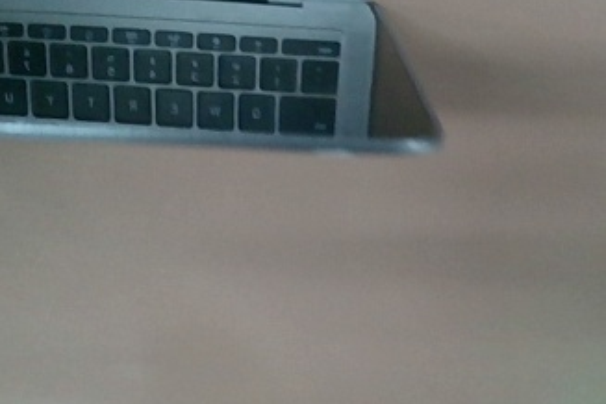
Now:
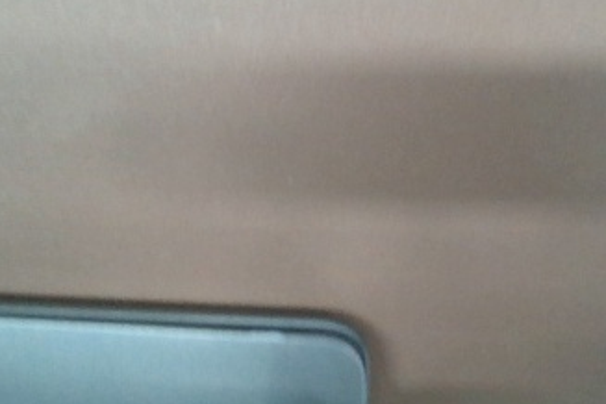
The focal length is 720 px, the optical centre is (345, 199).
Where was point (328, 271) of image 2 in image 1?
out of view
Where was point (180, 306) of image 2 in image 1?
out of view
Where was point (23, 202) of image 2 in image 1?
out of view
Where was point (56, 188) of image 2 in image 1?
out of view
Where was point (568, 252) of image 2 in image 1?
out of view
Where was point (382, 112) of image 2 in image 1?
out of view
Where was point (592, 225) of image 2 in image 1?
out of view
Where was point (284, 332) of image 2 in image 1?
out of view
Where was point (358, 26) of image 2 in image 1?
out of view
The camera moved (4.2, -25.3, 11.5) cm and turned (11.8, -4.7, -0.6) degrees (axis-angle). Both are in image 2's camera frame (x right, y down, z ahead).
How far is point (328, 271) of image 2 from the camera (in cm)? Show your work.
Same point in image 1: out of view, so can't triangulate
Depth by eye ~ 16.0 cm
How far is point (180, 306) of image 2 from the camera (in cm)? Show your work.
Same point in image 1: out of view, so can't triangulate
Depth by eye ~ 16.4 cm
